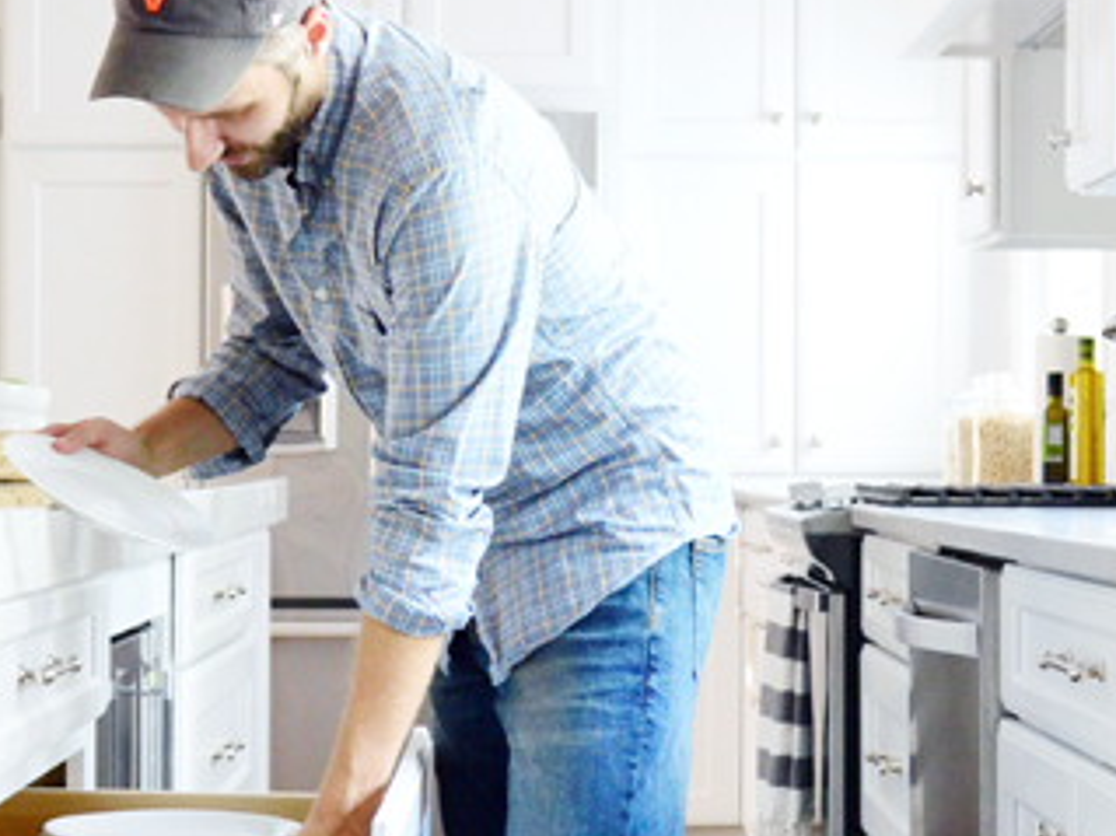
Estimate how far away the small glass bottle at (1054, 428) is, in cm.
450.0
